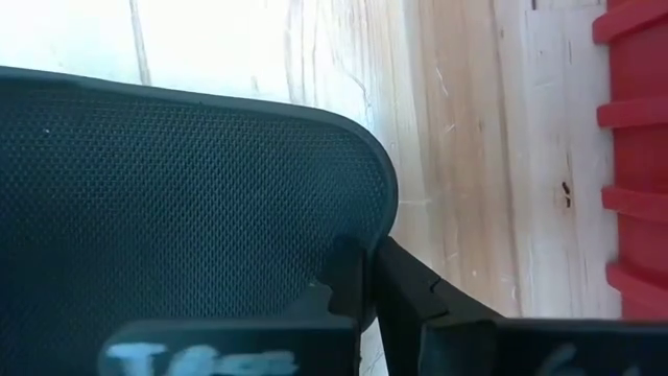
In this photo, of the surface at column 511, row 241 and the surface at column 254, row 170, the one closer to the camera is the surface at column 254, row 170.
In this photo, of the surface at column 387, row 301 and the surface at column 563, row 16, the one closer to the camera is the surface at column 387, row 301.
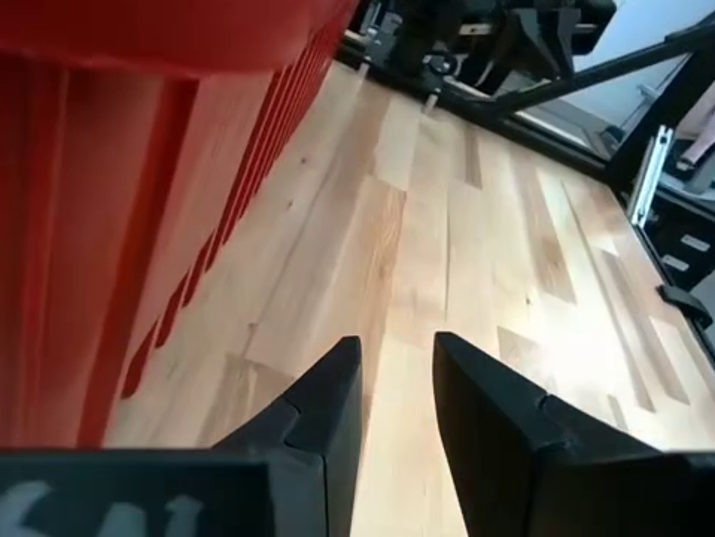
In this photo, of the surface at column 532, row 139 and the surface at column 702, row 114, the one closer to the camera is the surface at column 532, row 139.
In this photo, of the surface at column 434, row 157 and the surface at column 122, row 425, the one closer to the camera is the surface at column 122, row 425.
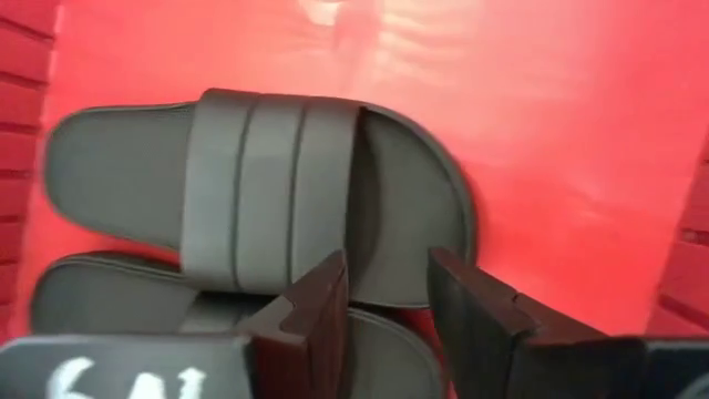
In this photo, of the surface at column 157, row 55 and the surface at column 535, row 163, the one closer to the camera is the surface at column 535, row 163.
In this photo, of the surface at column 563, row 43 and the surface at column 67, row 19, the one closer to the camera is the surface at column 563, row 43.
